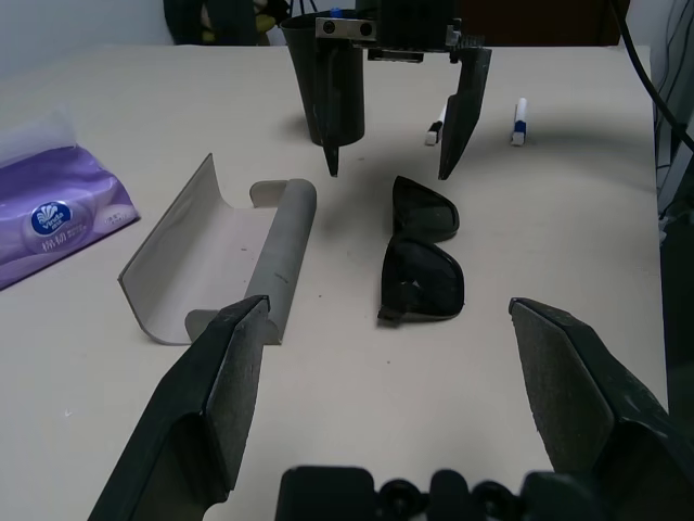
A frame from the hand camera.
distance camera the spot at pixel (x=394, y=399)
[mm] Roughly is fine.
roughly 210 mm

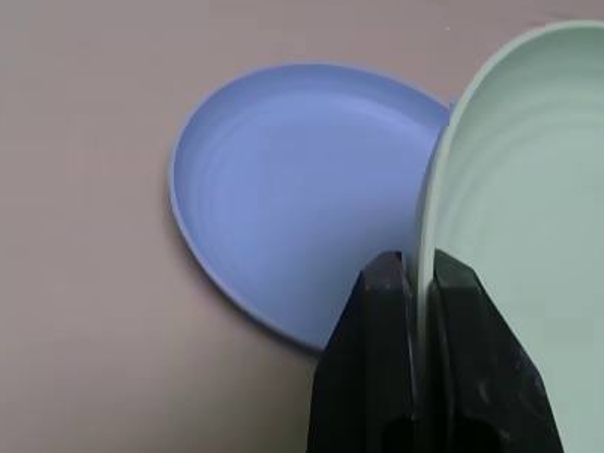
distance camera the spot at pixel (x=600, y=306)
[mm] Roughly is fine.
roughly 150 mm

